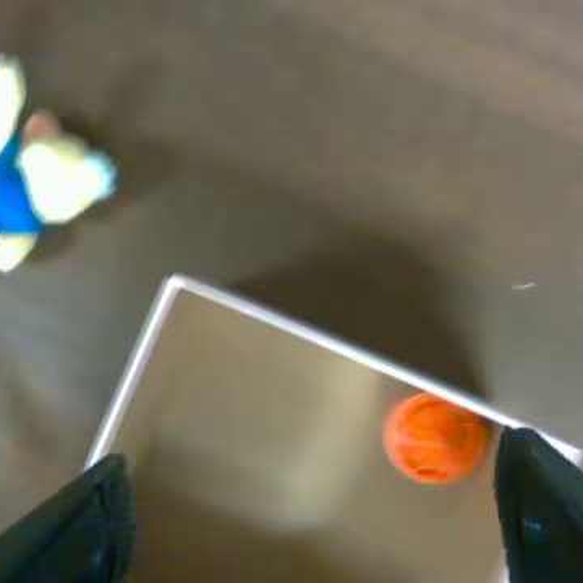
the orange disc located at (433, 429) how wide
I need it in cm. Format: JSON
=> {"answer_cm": 5.5}
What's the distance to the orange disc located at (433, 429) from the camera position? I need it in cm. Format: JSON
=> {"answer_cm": 29.6}
